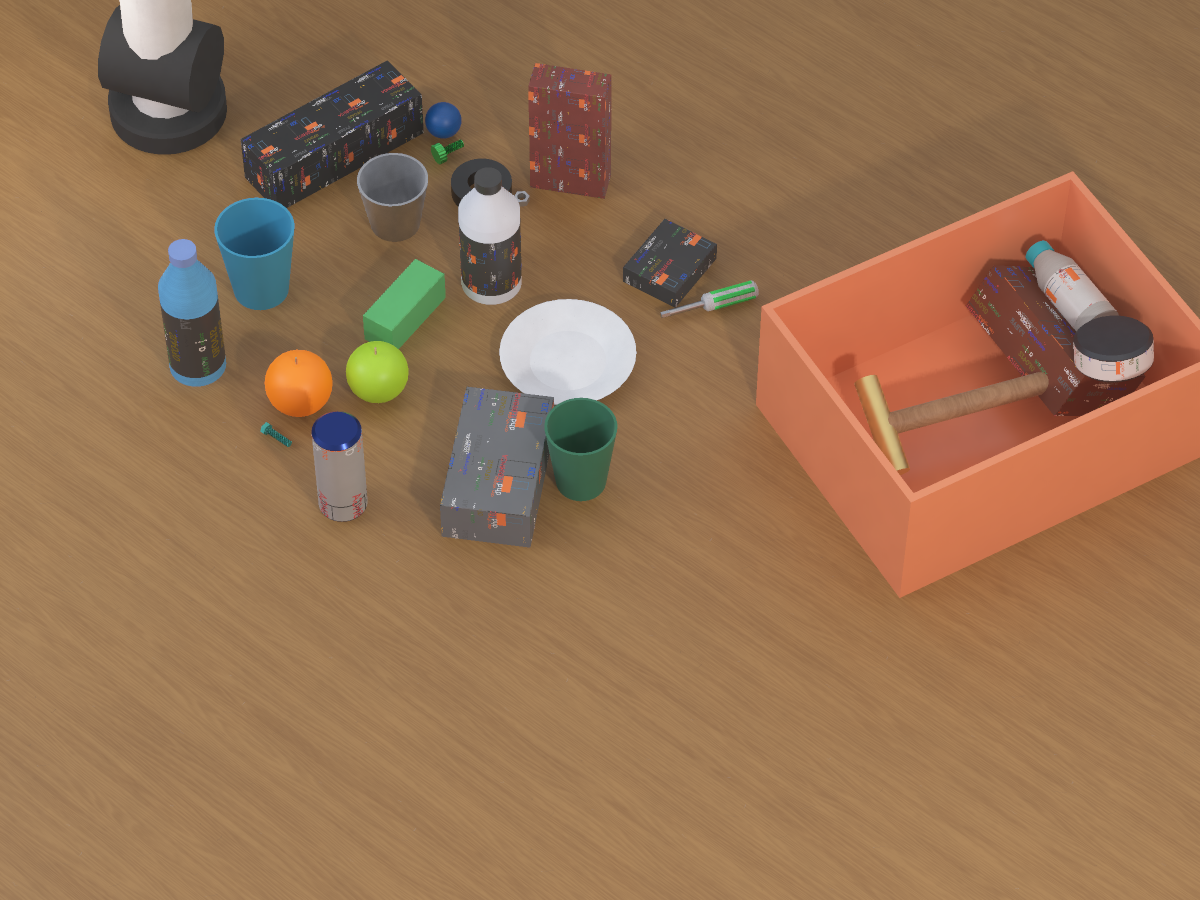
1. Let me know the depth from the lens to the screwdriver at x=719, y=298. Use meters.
4.05 metres
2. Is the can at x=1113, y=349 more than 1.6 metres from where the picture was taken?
yes
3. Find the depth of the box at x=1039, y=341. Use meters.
3.92 metres
